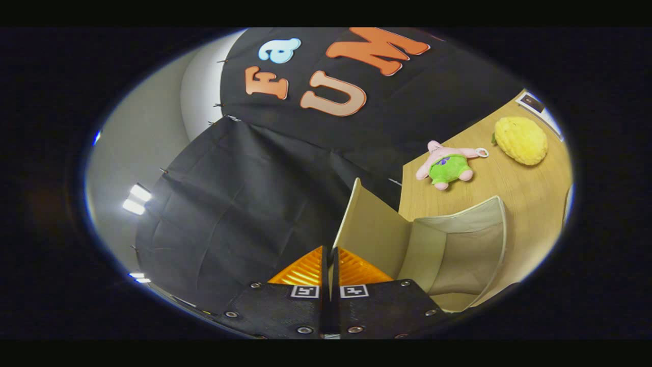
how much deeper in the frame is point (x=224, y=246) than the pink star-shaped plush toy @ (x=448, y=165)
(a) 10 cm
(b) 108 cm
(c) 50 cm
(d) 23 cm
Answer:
(d) 23 cm
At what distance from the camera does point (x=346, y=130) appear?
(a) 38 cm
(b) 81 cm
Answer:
(b) 81 cm
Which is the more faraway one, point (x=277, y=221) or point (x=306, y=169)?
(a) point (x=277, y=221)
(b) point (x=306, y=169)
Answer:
(b) point (x=306, y=169)
